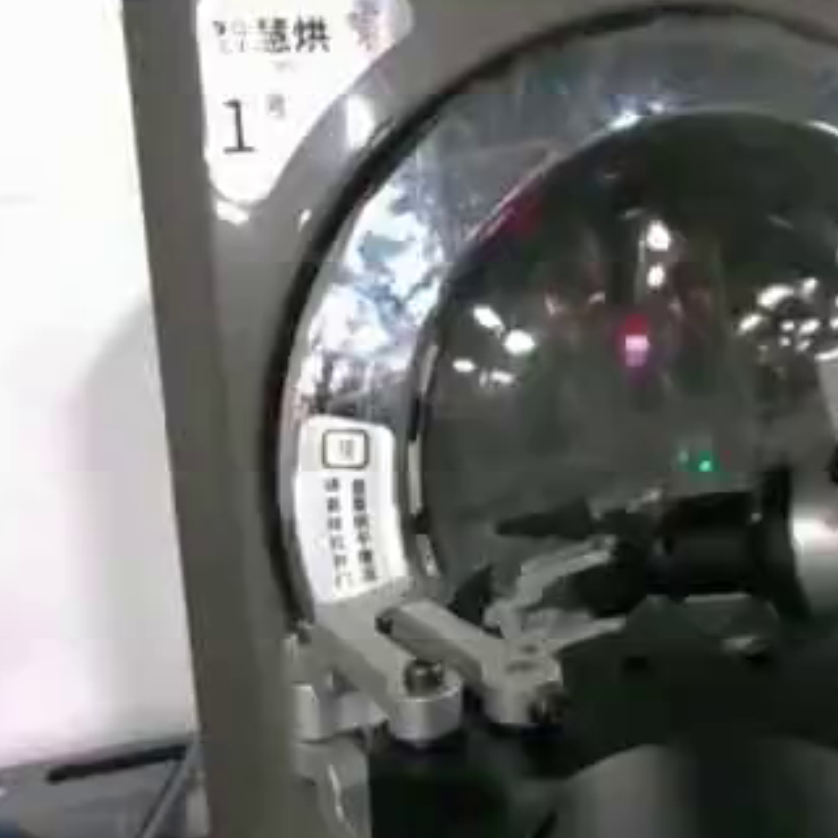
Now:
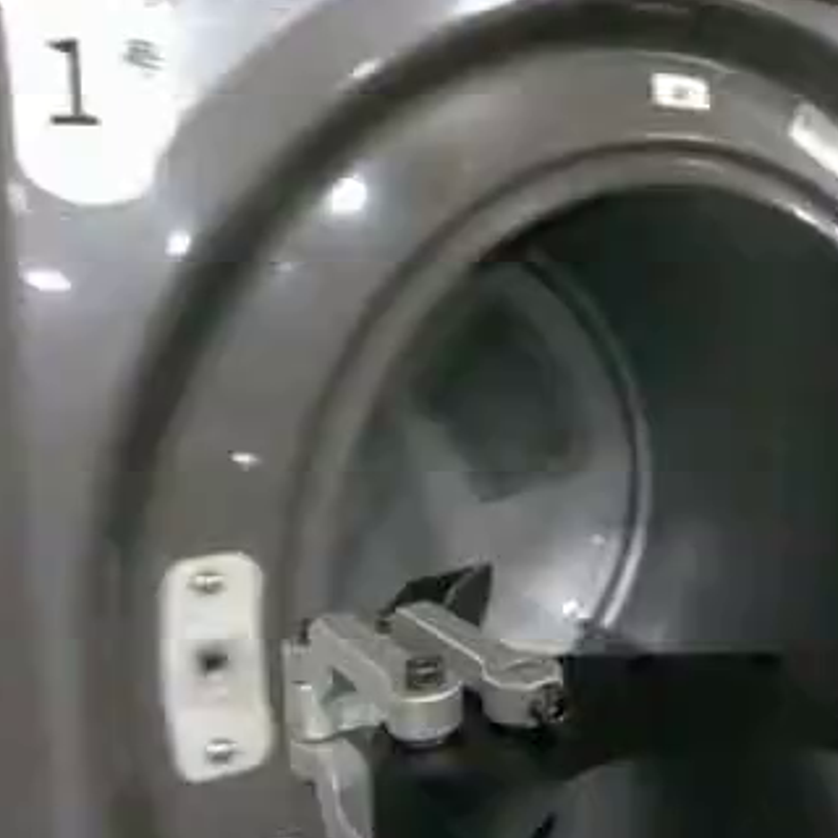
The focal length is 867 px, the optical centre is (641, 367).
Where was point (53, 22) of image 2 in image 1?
[226, 90]
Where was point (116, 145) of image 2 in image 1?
[262, 162]
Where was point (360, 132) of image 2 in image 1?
[418, 128]
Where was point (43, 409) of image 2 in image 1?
[229, 328]
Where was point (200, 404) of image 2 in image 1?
[320, 325]
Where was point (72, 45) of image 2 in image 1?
[236, 103]
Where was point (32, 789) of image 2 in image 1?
[234, 553]
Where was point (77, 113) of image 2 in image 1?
[240, 145]
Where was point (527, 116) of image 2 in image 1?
[543, 114]
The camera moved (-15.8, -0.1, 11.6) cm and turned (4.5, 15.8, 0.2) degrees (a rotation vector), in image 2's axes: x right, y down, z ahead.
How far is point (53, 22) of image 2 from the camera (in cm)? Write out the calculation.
In image 1: (226, 90)
Lens distortion: small
Without the rotation = (226, 90) rotated by (-4.5, -15.8, -0.2) degrees = (-108, 119)
Parallax in x = -108 - 53 = -161 px
Pixels from centre = -108 - 641 = -749 px
Depth = (focal length * move right - pixels from centre * move ahead) / parallax = (867 * (-15.8) - (-749) * 11.6) / (-161) = (-13698.6 - (-8688.4)) / (-161) = -5010.2 / (-161) = 31.1 cm
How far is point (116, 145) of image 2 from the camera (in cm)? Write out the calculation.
In image 1: (262, 162)
Lens distortion: small
Without the rotation = (262, 162) rotated by (-4.5, -15.8, -0.2) degrees = (-62, 204)
Parallax in x = -62 - 116 = -178 px
Pixels from centre = -62 - 641 = -703 px
Depth = (focal length * move right - pixels from centre * move ahead) / parallax = (867 * (-15.8) - (-703) * 11.6) / (-178) = (-13698.6 - (-8154.8)) / (-178) = -5543.8 / (-178) = 31.1 cm
